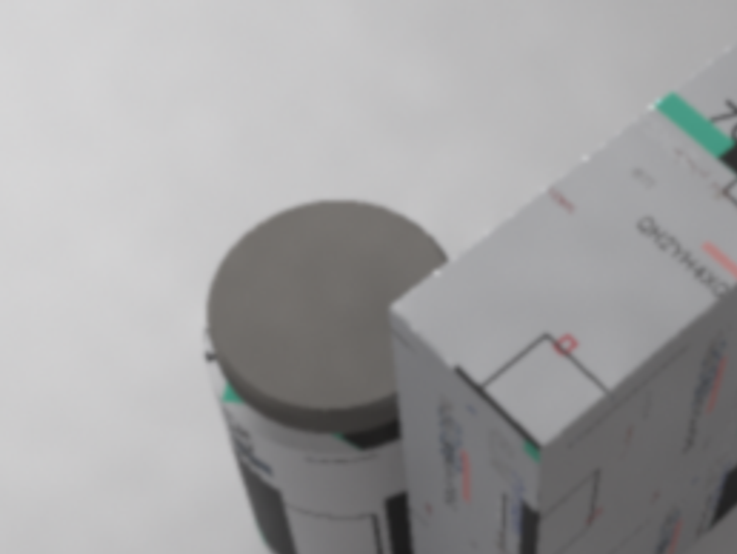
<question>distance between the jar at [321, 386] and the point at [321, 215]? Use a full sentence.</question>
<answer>Measured point to point, the jar at [321, 386] and the point at [321, 215] are 0.061 m apart.</answer>
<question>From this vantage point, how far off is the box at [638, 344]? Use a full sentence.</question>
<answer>The distance from the camera to the box at [638, 344] is 0.417 m.</answer>
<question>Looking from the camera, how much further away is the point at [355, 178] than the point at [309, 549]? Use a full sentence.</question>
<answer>The depth offset of the point at [355, 178] relative to the point at [309, 549] is 0.139 m.</answer>
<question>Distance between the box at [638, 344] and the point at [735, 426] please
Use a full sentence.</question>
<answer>Between the box at [638, 344] and the point at [735, 426], the distance is 0.127 m.</answer>
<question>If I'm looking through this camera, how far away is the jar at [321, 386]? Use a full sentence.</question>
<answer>Looking through the camera, the jar at [321, 386] is about 0.486 m away.</answer>
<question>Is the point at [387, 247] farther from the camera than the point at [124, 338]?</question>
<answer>no</answer>
